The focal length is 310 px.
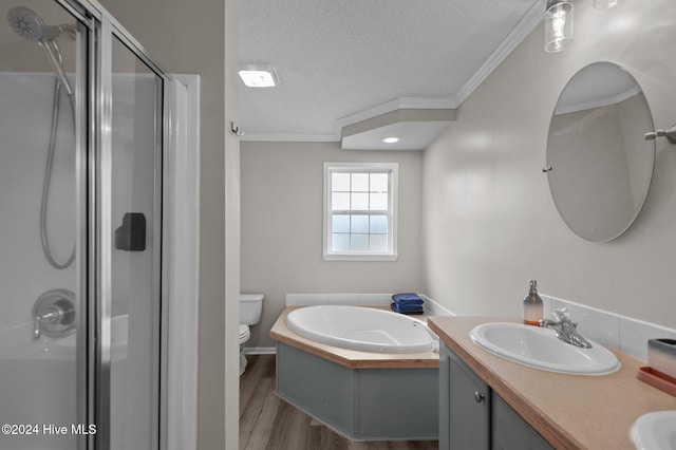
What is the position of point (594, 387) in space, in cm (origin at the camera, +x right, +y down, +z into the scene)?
(69, 44, 85)

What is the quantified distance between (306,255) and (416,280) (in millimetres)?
1322

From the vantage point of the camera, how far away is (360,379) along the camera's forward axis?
2.14 metres

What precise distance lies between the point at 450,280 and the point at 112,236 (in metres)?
2.53

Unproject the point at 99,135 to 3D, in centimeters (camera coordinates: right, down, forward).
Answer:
(-71, -26, 93)

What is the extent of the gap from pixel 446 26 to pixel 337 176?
2.18m

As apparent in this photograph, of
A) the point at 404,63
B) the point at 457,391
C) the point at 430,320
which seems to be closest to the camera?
the point at 457,391

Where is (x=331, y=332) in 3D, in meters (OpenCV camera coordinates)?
(-0.07, 1.13, 3.30)

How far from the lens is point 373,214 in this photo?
3785mm

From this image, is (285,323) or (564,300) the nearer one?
(564,300)

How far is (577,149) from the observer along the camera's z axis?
133 cm

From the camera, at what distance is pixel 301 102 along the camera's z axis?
2.77 metres

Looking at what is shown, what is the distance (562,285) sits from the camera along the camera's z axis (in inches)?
56.9

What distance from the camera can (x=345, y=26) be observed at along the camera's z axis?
174 cm

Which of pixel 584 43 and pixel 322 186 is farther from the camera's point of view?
pixel 322 186

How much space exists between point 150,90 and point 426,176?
114 inches

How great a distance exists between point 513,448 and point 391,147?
3.05 meters

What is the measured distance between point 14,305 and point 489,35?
2.49 m

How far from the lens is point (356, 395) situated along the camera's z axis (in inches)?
84.1

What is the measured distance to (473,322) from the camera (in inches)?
58.1

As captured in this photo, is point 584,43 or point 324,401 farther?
point 324,401

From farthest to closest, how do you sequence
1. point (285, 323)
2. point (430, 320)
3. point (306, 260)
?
point (306, 260) > point (285, 323) > point (430, 320)

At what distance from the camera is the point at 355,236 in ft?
12.4
